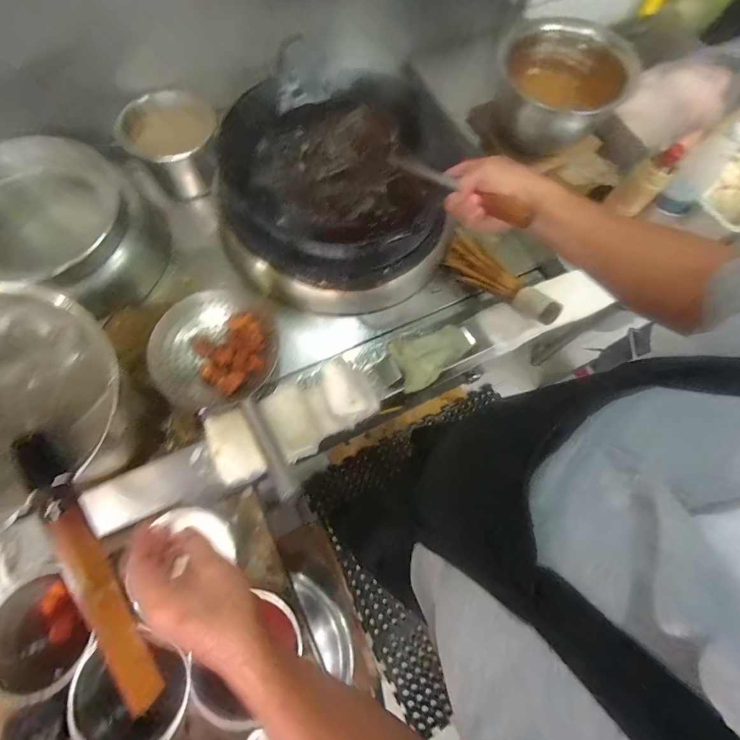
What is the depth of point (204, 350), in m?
0.64
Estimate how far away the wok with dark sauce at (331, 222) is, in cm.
71.0
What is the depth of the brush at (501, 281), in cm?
73.2
